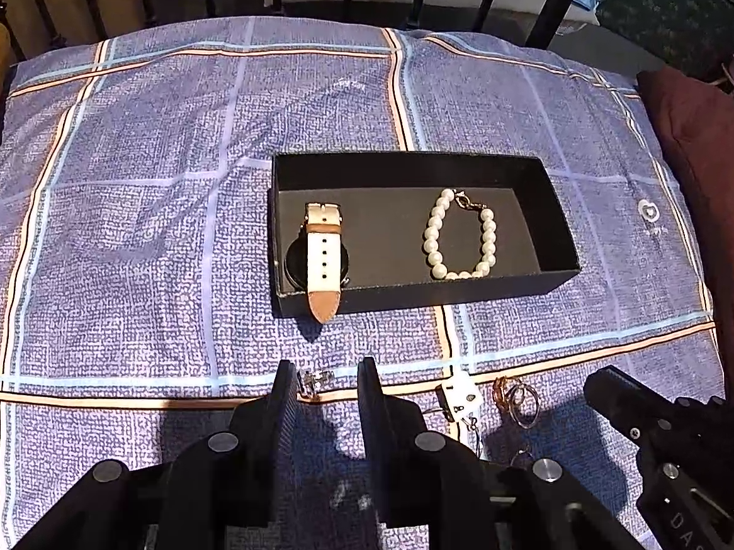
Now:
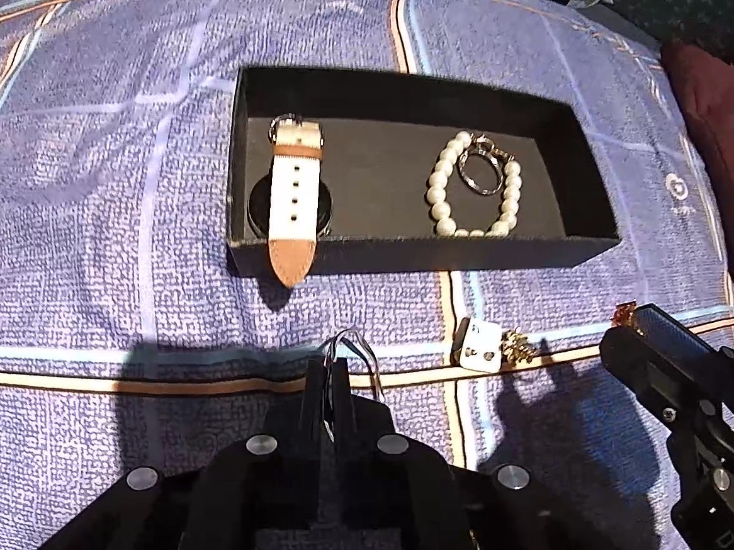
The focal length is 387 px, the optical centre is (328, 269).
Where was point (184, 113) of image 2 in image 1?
[227, 188]
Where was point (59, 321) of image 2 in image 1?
[139, 356]
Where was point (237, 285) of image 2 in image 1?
[279, 323]
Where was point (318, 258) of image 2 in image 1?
[341, 302]
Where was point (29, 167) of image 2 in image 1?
[98, 231]
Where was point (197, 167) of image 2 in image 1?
[243, 233]
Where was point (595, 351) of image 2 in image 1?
[569, 361]
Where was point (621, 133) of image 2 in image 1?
[594, 169]
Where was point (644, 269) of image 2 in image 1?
[615, 288]
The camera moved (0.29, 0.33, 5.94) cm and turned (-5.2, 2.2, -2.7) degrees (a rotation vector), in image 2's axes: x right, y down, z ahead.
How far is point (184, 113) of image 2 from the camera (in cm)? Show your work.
In image 1: (227, 188)
Lens distortion: too large to triangulate
Depth by eye ≈ 19.3 cm
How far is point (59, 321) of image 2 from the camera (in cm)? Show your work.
In image 1: (139, 356)
Lens distortion: too large to triangulate
Depth by eye ≈ 14.9 cm
